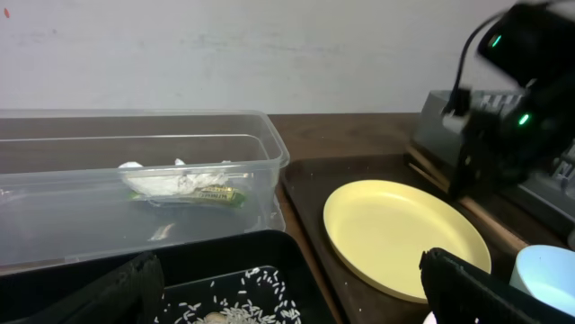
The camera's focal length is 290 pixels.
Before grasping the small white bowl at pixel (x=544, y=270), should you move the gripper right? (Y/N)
Y
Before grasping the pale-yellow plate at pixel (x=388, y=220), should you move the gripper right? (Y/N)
Y
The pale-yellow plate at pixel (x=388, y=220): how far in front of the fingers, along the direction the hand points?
Approx. 22.8 cm.
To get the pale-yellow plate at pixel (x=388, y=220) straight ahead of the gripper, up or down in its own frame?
Down.
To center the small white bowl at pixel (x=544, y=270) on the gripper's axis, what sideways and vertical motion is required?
25.8 cm right, then 15.5 cm down.
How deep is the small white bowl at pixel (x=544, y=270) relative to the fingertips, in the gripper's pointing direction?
14.5 cm forward.
